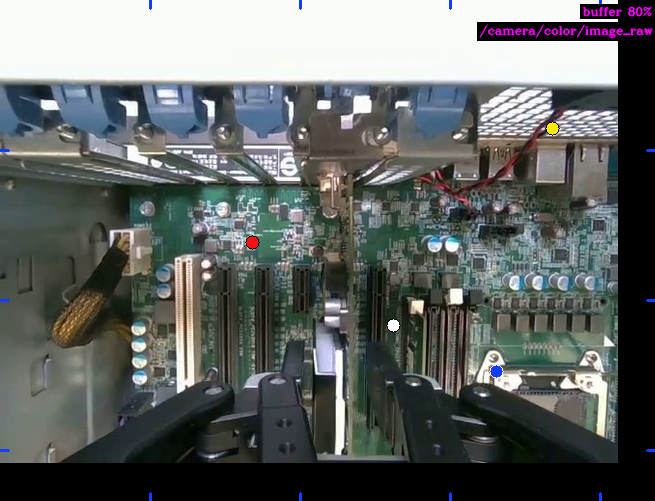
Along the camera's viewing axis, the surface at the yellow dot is 6.0 inches out.
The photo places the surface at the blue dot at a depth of 8.2 inches.
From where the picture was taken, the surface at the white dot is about 8.3 inches away.
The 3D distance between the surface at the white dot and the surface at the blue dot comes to 2.5 inches.
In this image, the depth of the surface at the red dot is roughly 8.3 inches.
